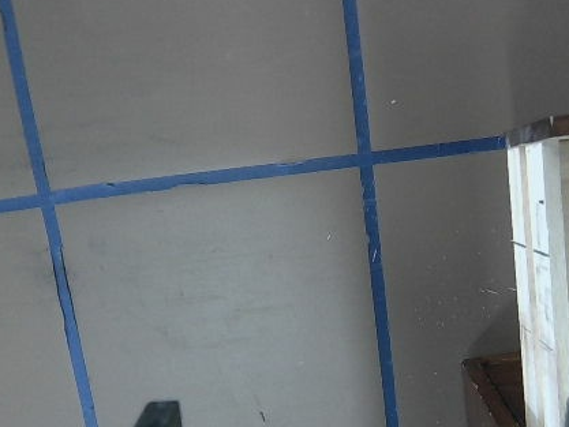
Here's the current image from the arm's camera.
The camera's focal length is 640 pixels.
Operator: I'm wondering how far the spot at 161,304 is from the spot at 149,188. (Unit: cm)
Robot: Roughly 8.9 centimeters in a straight line.
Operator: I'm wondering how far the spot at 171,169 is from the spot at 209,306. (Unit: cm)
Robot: Roughly 10.7 centimeters in a straight line.
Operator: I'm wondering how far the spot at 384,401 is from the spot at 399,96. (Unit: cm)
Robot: Roughly 23.6 centimeters in a straight line.
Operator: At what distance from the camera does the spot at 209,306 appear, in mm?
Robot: The spot at 209,306 sits about 493 millimeters away.
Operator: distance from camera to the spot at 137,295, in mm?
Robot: The spot at 137,295 sits about 495 millimeters away.
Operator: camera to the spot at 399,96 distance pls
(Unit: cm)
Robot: The depth is 46.1 centimeters.
